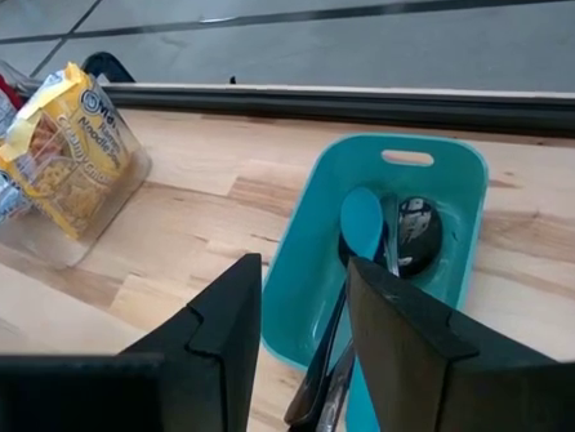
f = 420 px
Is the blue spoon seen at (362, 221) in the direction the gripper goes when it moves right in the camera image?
Yes

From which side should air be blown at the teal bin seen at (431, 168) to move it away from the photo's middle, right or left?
Left

